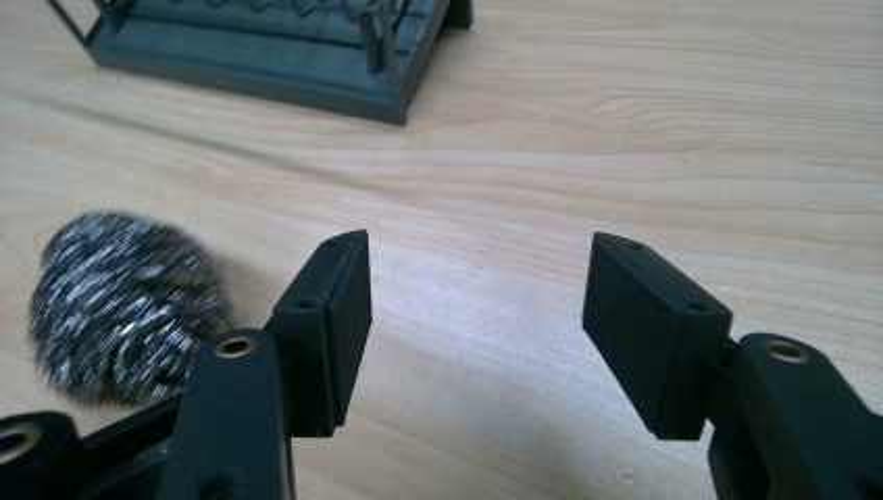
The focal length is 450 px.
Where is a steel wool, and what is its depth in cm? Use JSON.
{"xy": [119, 303], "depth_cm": 12.5}
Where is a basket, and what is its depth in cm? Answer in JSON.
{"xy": [282, 48], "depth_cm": 23.9}
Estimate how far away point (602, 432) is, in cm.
12.8
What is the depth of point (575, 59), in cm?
23.6
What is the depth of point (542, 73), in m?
0.23
